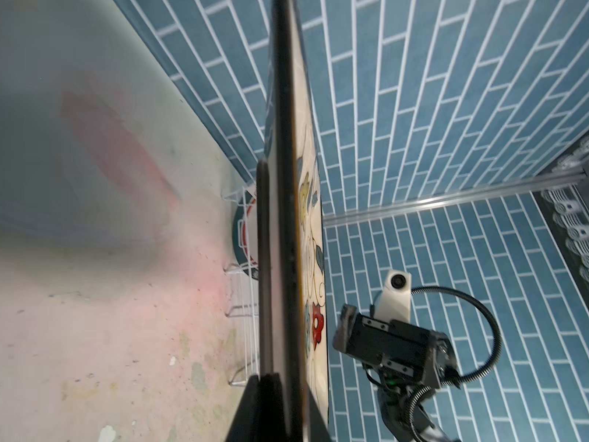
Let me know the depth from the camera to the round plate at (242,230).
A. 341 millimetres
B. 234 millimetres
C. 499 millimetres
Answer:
C
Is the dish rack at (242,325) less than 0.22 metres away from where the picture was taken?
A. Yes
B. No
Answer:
B
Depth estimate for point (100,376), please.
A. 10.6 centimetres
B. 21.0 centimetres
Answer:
B
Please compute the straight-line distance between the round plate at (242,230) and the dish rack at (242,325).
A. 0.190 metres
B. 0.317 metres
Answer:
A
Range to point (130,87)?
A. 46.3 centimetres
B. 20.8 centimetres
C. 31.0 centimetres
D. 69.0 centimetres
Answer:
C
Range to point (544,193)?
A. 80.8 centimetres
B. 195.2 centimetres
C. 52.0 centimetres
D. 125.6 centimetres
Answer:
A
